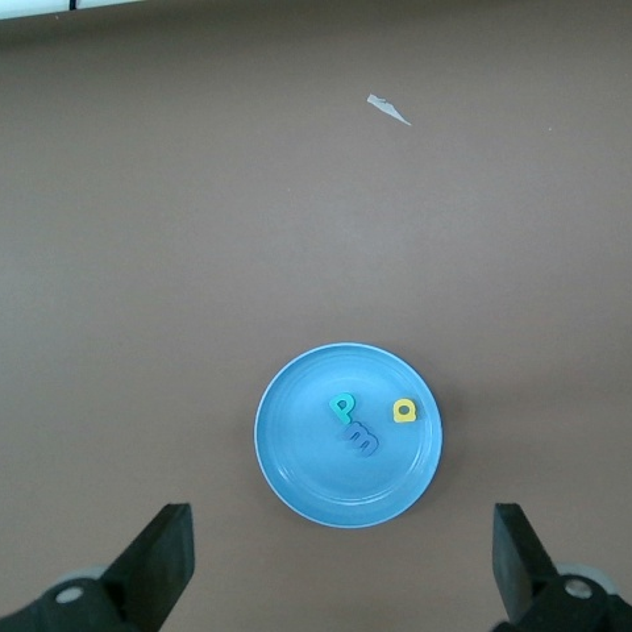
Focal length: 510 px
What about the blue plate at (298, 464), within 7 in of the jaw tips? Write 1 for yes and 0 for no.

0

